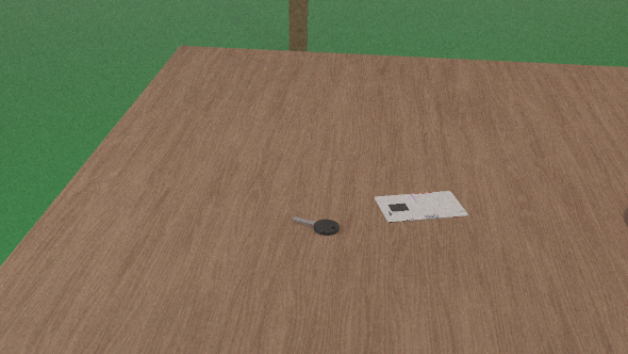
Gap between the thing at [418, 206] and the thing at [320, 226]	5 centimetres
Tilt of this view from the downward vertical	63 deg
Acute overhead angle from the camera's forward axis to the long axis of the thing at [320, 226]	84 deg
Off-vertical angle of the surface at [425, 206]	90 deg
